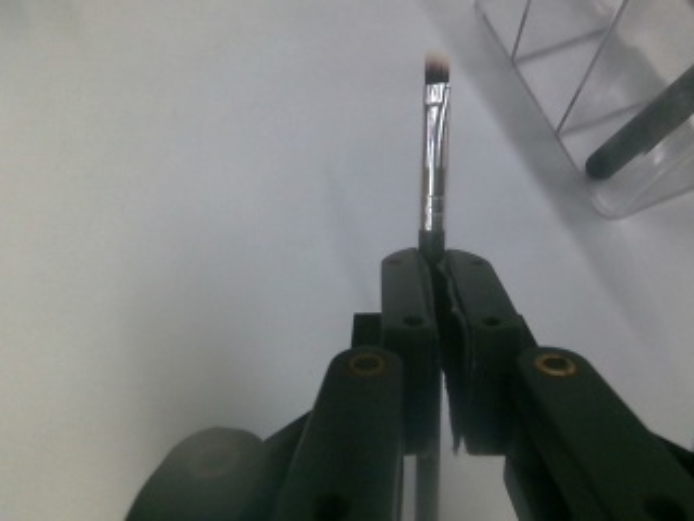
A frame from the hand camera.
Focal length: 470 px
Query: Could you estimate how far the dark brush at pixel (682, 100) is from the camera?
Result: 12 cm
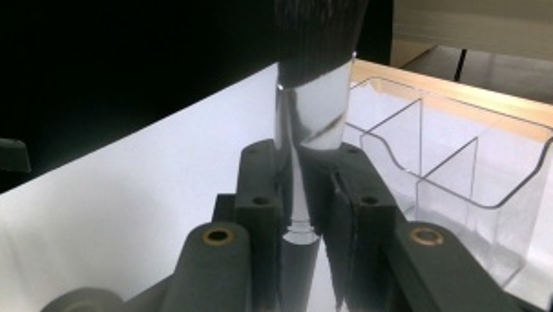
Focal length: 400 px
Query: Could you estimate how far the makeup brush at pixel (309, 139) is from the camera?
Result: 8 cm
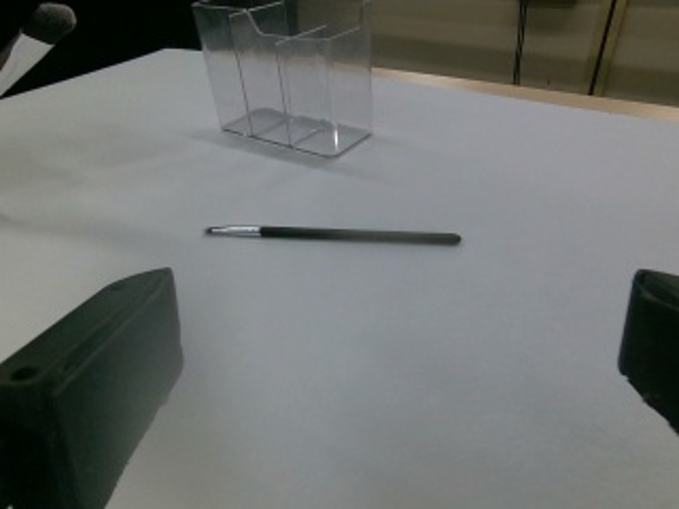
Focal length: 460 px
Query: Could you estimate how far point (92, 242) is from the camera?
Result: 28 cm
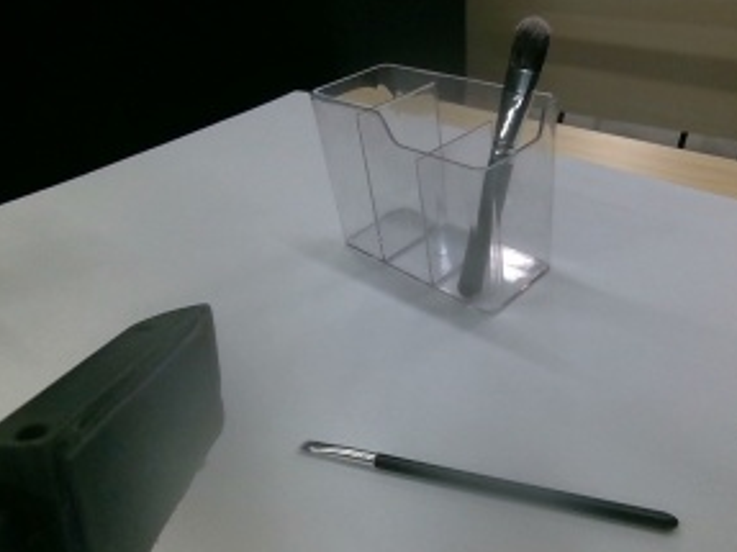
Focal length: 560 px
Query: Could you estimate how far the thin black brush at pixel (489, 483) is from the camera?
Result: 21 cm
